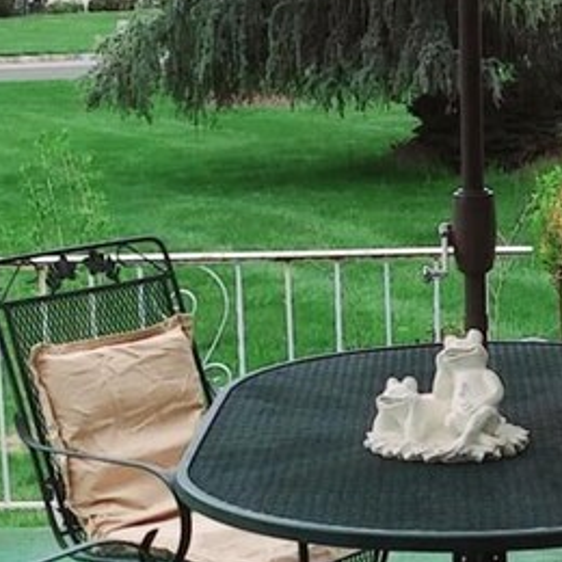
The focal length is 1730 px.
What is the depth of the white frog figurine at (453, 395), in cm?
323.2
